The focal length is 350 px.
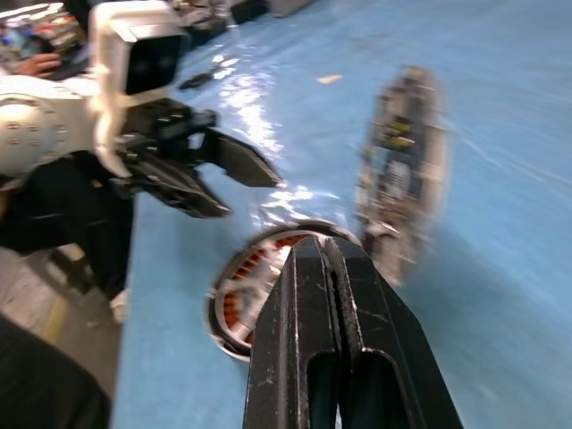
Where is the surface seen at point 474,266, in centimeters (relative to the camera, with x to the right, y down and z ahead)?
(10.8, 2.7, 19.7)

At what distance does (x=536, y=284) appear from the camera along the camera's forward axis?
0.177 m

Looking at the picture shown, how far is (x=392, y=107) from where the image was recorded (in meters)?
0.154

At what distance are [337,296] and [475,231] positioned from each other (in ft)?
0.572

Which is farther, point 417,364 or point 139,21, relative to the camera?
point 139,21

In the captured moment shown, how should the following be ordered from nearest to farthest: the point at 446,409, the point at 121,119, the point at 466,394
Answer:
the point at 446,409 < the point at 466,394 < the point at 121,119

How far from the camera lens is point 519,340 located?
16.4 cm

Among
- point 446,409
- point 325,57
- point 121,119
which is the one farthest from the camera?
point 325,57

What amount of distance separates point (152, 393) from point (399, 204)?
0.192 m

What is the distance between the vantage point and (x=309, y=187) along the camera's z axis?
12.20 inches

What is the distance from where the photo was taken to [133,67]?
0.667 feet

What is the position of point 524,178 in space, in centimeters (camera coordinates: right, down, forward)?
(15.6, -2.6, 22.6)

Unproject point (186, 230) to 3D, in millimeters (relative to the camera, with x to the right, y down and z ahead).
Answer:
(-91, 12, 339)

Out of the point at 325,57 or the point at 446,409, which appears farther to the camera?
the point at 325,57

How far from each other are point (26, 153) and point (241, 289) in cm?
19.8

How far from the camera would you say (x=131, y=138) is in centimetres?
22.6

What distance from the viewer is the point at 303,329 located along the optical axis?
0.205ft

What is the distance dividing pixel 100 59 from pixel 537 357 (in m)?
0.274

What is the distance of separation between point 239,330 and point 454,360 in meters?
0.106

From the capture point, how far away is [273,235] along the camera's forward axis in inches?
8.65

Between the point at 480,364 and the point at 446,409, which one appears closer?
the point at 446,409

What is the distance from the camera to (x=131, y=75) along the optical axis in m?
0.208
